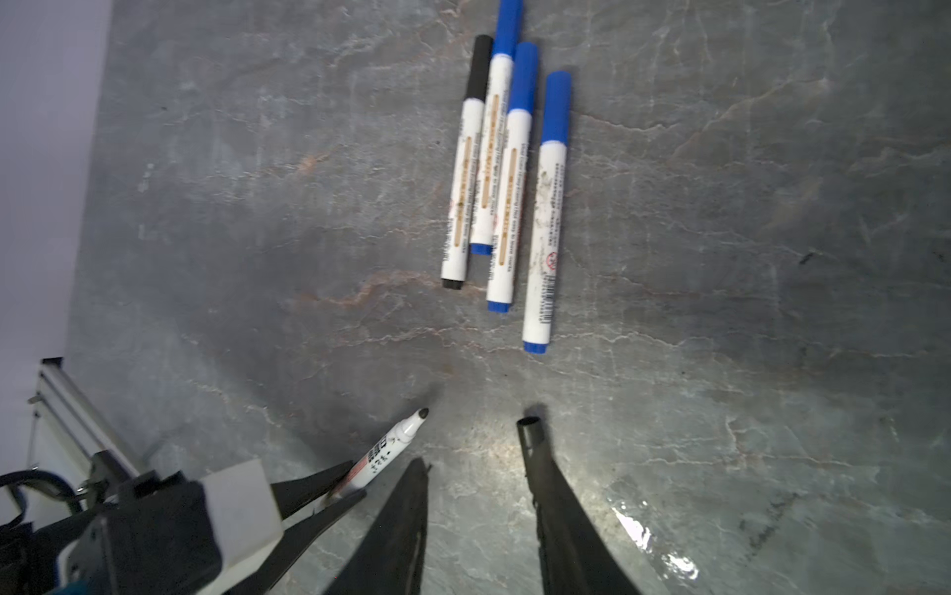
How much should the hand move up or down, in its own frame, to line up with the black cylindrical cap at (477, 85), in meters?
0.098 m up.
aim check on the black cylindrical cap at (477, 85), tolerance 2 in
No.
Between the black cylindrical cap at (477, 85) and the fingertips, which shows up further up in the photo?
The black cylindrical cap at (477, 85).
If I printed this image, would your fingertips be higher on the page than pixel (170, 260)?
No.
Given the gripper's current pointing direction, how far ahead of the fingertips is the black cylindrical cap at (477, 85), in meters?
~0.160 m.
